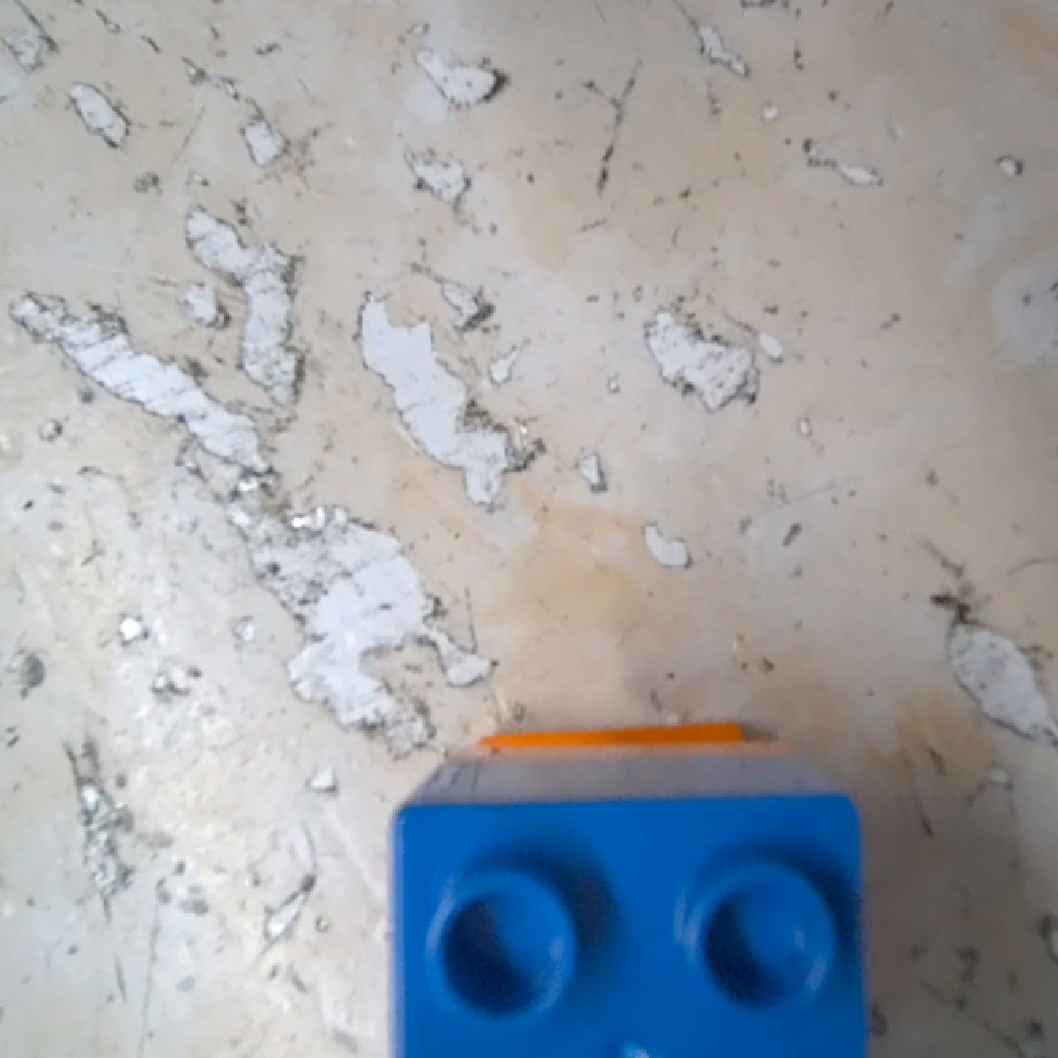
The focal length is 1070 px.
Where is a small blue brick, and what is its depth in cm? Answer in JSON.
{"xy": [627, 915], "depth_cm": 6.7}
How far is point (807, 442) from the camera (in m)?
0.138
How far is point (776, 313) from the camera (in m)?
0.140
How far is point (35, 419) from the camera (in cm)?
14.2
